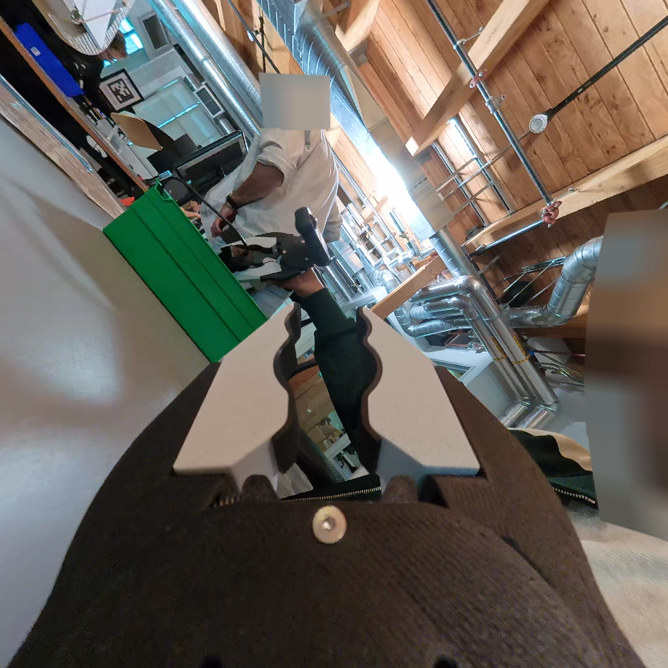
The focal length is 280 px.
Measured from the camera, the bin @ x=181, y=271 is 15 inches away.
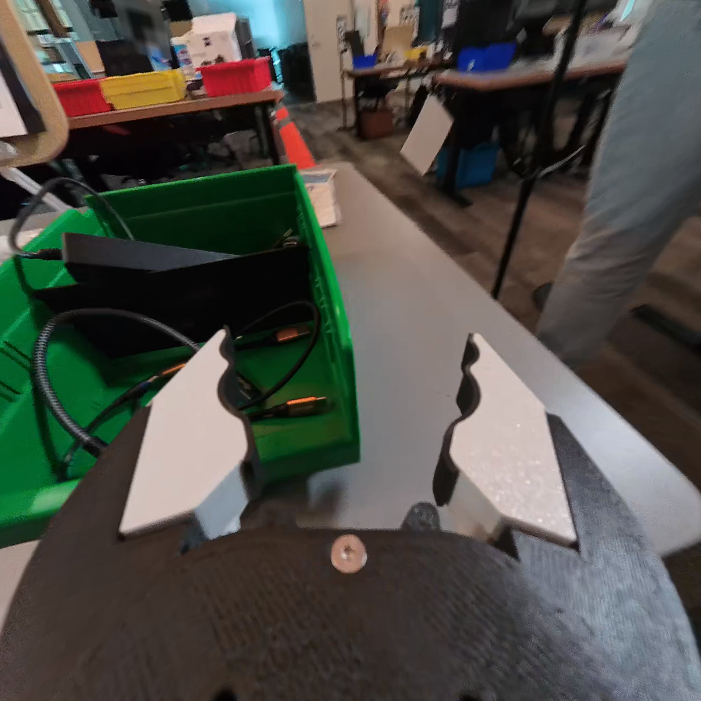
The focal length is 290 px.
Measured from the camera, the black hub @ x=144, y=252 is 8 inches away.
